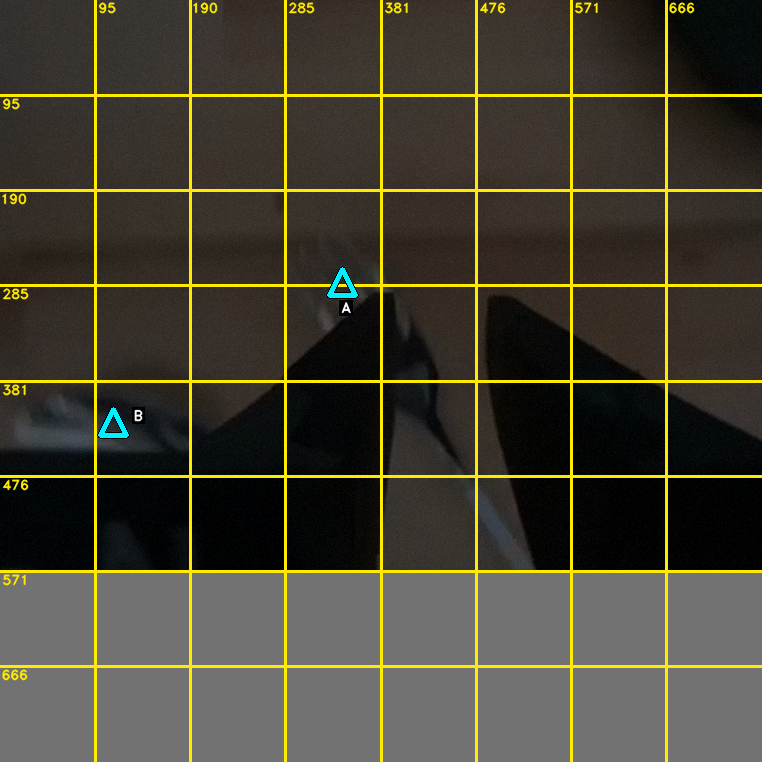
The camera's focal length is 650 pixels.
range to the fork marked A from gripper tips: 77 millimetres.
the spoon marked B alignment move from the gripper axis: Left by 88 millimetres / down by 62 millimetres.
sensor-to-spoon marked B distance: 182 millimetres.
